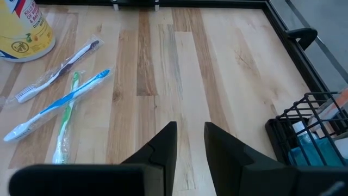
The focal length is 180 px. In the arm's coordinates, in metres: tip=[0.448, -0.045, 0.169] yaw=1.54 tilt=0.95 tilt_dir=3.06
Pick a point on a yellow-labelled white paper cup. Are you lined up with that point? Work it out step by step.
Yellow-labelled white paper cup: at (22, 30)
Spot straight below the gripper: (172, 180)
Offset right in the image ≈ -0.267 m
Offset up in the image ≈ 0.222 m
Image right, in the arm's axes = (cos(yaw), sin(yaw)) = (cos(1.54), sin(1.54)) = (0.031, 1.000)
Image up, in the arm's axes = (-sin(yaw), cos(yaw)) = (-1.000, 0.031)
Move = offset right × image right + offset up × image up = -0.267 × (0.031, 1.000) + 0.222 × (-1.000, 0.031) = (-0.230, -0.260) m
Target = tip + move = (0.448, -0.045) + (-0.230, -0.260) = (0.218, -0.305) m
Distance to move = √((-0.230)² + (-0.260)²) = 0.347 m
Lined up (within 0.02 m)? 0.347 ≥ 0.02, so no
